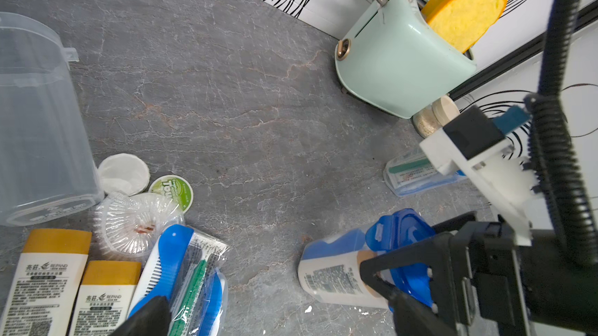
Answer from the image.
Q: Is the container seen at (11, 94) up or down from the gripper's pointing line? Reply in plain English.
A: In the gripper frame, pointing straight at the container seen at (11, 94) requires the gripper to move up.
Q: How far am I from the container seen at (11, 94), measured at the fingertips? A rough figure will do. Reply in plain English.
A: Straight-line range from the fingertips to the container seen at (11, 94): 26 cm.
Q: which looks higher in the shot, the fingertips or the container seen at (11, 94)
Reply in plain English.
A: The container seen at (11, 94) is higher in the shot.
